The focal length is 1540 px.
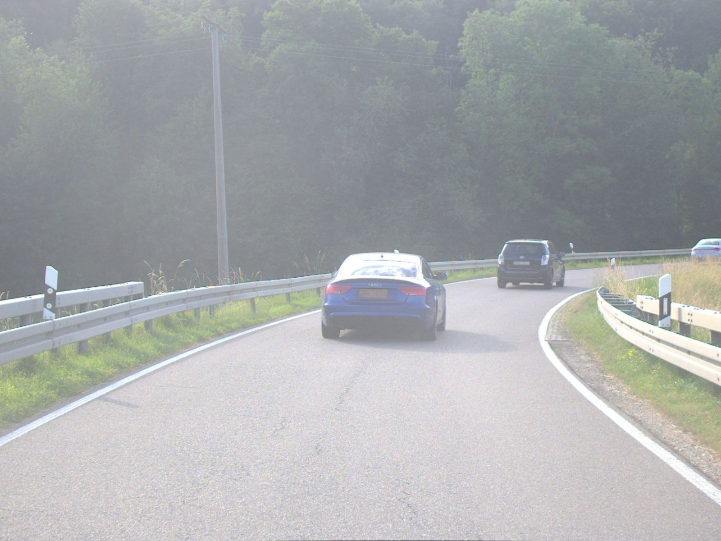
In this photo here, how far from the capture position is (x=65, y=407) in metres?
14.8

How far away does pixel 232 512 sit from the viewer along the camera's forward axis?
9.54 meters

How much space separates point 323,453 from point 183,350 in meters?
9.24

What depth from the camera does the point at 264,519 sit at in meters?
9.23

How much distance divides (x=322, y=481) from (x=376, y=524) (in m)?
1.64

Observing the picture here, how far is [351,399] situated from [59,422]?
3.27m

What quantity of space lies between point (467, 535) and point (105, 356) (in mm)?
11061

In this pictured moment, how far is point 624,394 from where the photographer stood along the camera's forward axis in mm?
17169

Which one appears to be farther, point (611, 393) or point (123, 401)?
point (611, 393)

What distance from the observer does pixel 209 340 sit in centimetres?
2314

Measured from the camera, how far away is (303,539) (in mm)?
8734

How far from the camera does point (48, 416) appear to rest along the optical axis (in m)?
14.2

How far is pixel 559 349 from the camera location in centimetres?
2369

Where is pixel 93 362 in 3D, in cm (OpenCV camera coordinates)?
(-321, 109, 1859)

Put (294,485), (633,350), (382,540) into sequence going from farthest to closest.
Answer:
(633,350)
(294,485)
(382,540)

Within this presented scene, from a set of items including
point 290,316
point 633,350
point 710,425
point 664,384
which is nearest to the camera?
point 710,425

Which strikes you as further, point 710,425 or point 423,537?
point 710,425

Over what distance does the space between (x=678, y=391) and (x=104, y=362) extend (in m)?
6.88

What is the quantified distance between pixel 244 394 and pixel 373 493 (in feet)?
20.3

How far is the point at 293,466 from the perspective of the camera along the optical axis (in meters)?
11.3

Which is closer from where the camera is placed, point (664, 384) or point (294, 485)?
point (294, 485)

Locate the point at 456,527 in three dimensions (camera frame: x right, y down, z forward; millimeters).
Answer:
(562, 1498, 9047)

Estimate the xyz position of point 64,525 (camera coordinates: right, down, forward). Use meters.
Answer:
(-1.73, 1.48, 9.06)
